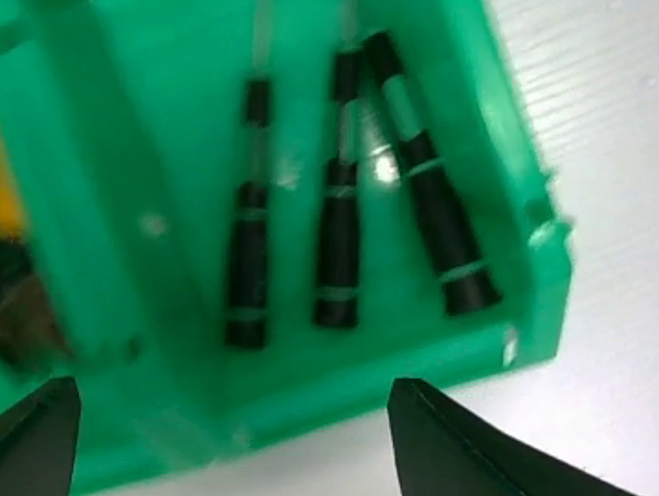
Work out how far the spot at pixel (156,199) is from the camera's viewpoint. Answer: 0.251 m
Work out how far the spot at pixel (90,221) is from the camera's viewpoint. Answer: 0.196 m
Work out how far the spot at pixel (421,439) is from the camera's viewpoint. Answer: 0.125 m
Work out how far the spot at pixel (52,57) is from the camera's viewpoint. Answer: 0.197 m
Work out how far the spot at pixel (513,324) is from the camera's viewpoint. Answer: 0.231 m
Work out how far the spot at pixel (178,131) is from the camera's viewpoint. Answer: 0.263 m
Let me know the depth of the spot at pixel (604,22). Answer: 0.260 m
For the log: distance between the spot at pixel (178,131) and the spot at pixel (52,57)? Answer: 0.071 m
